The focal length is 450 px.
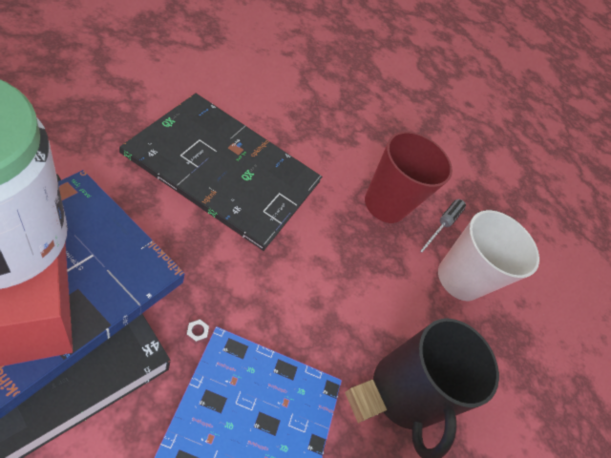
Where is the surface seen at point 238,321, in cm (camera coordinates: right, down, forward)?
(-7.0, 9.6, 47.0)

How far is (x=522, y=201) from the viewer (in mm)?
725

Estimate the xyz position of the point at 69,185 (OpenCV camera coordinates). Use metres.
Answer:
(-0.230, -0.042, 0.439)

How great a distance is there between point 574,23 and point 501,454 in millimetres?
1210

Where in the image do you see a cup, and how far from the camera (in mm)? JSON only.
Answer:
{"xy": [497, 246], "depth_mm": 573}

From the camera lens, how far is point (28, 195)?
9.76 inches

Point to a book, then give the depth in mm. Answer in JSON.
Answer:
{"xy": [223, 168], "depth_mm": 563}

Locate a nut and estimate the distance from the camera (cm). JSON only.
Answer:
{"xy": [197, 325], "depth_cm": 44.8}

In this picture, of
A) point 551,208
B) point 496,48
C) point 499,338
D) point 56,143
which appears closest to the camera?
point 56,143

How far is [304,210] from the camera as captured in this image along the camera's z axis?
0.578m

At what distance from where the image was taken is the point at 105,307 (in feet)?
1.266

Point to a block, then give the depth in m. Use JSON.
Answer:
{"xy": [365, 401], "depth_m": 0.447}

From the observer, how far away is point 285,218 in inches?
21.59

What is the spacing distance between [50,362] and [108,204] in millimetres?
156

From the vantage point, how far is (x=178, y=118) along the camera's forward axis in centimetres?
58.5

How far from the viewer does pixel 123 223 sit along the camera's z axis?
43.4 centimetres

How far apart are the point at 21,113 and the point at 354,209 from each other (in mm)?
425

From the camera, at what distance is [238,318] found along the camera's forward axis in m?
0.472

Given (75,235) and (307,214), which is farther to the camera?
(307,214)

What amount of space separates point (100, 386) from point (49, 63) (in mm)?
439

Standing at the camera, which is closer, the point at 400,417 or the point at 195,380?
the point at 195,380
